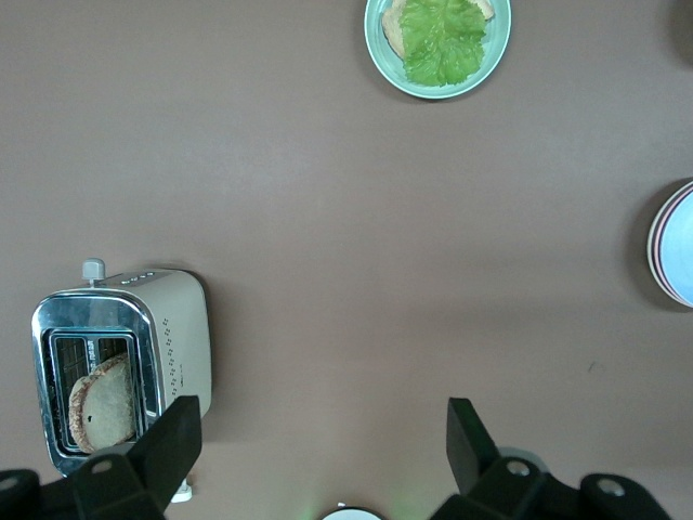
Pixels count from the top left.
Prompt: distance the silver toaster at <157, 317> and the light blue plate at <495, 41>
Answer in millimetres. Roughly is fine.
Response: About 565 mm.

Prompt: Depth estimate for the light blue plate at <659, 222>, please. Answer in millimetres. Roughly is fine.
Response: About 575 mm.

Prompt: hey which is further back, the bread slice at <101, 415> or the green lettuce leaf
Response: The green lettuce leaf.

